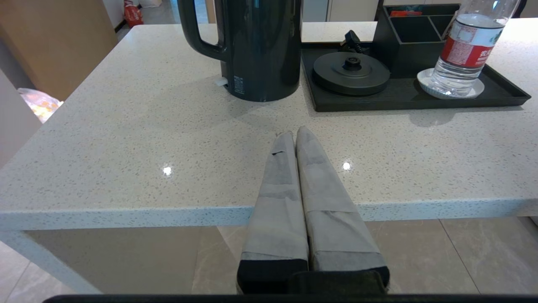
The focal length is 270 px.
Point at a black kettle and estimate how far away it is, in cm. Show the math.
Location: (256, 46)
Edge pixels: (195, 51), (300, 51)
Size in pixels = 300 - 195 = 105 px
True size ≈ 16.8 cm
Depth = focal length × true size / size in pixels = 270 × 16.8 / 105 = 43.2 cm
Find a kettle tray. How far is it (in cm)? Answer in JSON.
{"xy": [404, 99], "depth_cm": 46.5}
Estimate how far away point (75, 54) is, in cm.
200.8
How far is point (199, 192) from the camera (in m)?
0.329
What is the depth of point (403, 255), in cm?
113.7
